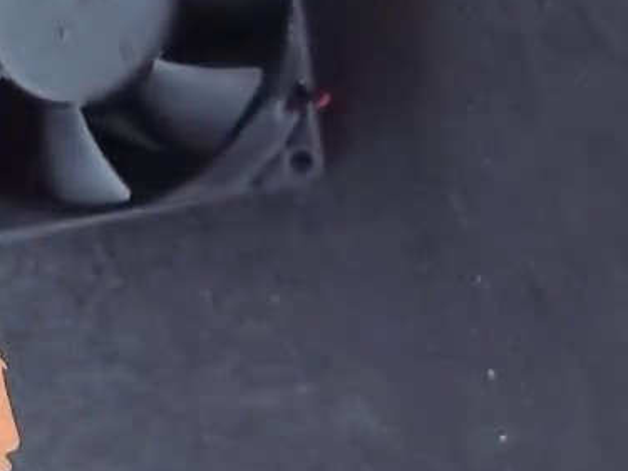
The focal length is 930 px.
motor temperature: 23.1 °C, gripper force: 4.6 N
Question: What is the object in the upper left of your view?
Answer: It is a fan with a square frame.

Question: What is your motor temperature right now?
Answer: My motor temperature is 23.1 °C.

Question: Let me know whether the fan near <94, 25> is farther from the camera than 0.08 m. (Y/N)
Answer: Y

Question: Find the distance between the surface at <290, 237> and the camera. No need to be exact.
Answer: 0.22 m

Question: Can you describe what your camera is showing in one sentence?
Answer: A dark grey square-framed fan sits partly in view at the top left on a dark surface, with a bit of something orange at the left edge.

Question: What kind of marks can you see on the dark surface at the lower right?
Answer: It has a few small pale specks on it.

